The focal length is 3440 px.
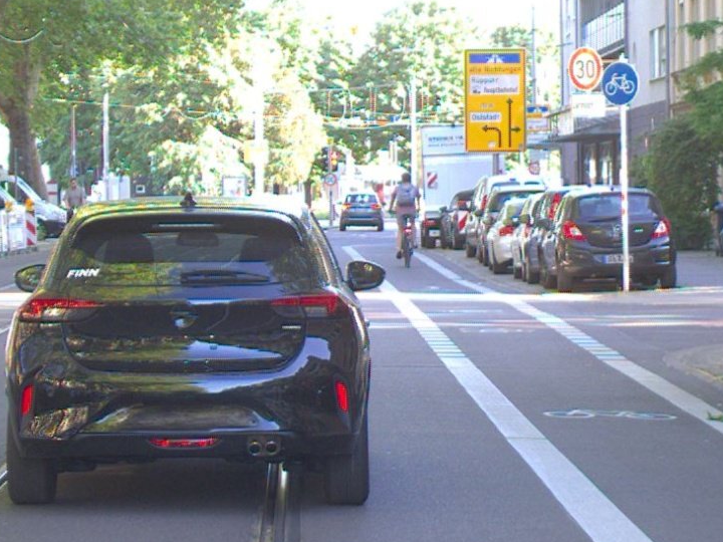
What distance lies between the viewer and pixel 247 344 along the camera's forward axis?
15.2 metres

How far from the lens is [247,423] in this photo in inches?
596

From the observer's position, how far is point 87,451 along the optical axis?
1518cm

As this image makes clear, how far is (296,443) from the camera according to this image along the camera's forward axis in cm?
1521

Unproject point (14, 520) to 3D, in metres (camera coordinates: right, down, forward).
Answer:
(-1.57, 1.12, 15.56)

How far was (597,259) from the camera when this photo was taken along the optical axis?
4893 cm

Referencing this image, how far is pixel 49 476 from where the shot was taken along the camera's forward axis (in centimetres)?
1554

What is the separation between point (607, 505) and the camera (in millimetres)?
16478

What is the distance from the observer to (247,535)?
14.9 meters

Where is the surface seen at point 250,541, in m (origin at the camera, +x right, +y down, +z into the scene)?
(-0.47, 1.14, 14.53)

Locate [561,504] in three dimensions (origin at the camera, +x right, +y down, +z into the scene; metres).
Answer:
(0.96, 1.12, 16.58)

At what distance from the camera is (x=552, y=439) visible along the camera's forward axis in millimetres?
20515

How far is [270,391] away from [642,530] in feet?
5.76
